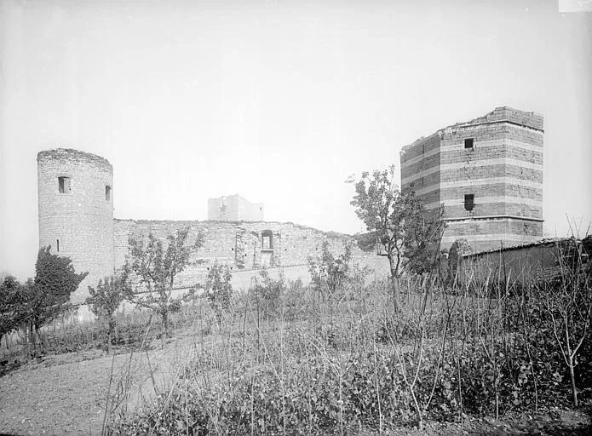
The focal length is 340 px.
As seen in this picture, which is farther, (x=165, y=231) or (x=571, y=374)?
(x=165, y=231)

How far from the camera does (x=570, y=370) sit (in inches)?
177

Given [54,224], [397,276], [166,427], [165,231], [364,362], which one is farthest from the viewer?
[165,231]

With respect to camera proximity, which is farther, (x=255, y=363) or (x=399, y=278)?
(x=399, y=278)

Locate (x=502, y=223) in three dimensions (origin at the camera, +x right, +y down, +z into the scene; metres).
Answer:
(11.44, 0.31, 18.89)

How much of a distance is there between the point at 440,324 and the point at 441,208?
8374 mm

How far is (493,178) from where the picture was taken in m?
19.0

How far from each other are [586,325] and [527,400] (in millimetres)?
1335

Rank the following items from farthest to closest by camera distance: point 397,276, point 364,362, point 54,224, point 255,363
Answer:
point 54,224
point 397,276
point 255,363
point 364,362

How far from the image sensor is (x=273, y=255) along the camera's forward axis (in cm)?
2712

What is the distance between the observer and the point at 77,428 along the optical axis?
501cm

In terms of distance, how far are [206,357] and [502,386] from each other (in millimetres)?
4157

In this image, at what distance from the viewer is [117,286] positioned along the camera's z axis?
10570 mm

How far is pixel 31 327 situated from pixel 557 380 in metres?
12.9

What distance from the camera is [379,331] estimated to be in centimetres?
623

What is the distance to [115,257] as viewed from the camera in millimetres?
21797

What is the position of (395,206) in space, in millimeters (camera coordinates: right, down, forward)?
(3217, -371, 10984)

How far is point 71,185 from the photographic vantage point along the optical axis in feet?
59.4

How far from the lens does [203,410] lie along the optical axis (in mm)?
4113

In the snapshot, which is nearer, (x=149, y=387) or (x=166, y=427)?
(x=166, y=427)

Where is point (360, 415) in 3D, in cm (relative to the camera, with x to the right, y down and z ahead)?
(82, 251, 432)

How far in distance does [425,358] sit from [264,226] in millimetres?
22451

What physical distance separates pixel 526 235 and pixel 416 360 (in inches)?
713
